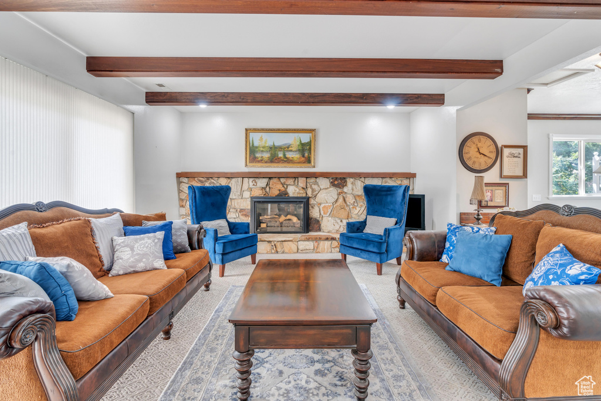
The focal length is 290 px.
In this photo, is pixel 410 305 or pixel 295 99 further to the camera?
pixel 295 99

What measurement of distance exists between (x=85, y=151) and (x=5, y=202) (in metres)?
1.17

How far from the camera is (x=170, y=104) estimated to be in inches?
168

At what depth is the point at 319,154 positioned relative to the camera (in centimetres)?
533

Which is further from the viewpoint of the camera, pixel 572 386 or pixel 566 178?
pixel 566 178

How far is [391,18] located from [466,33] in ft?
2.59

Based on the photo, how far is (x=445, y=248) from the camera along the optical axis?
2.67 meters

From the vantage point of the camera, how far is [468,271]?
2.24m

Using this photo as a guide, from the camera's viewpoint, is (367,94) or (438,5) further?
(367,94)

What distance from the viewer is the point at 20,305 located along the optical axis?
109 cm

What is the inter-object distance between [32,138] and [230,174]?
280 centimetres

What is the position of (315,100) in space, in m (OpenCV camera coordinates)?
(0.22, -1.46, 4.18)

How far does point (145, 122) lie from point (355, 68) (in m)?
3.30

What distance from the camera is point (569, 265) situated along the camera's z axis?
1.58 meters

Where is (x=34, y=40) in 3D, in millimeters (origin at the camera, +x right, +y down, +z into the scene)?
(-2240, -1347, 2416)

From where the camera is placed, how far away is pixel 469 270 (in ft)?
7.34

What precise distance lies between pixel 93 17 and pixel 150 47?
56cm

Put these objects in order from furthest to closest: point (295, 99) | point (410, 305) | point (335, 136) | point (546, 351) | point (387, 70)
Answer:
point (335, 136)
point (295, 99)
point (387, 70)
point (410, 305)
point (546, 351)

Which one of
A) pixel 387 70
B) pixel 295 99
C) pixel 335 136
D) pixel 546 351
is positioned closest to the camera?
pixel 546 351

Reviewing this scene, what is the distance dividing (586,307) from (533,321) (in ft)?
0.66

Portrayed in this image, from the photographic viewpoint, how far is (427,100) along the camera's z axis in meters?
4.25

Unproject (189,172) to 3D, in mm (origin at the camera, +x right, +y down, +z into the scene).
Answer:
(-1996, -506, 5141)

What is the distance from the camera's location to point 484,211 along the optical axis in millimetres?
4203
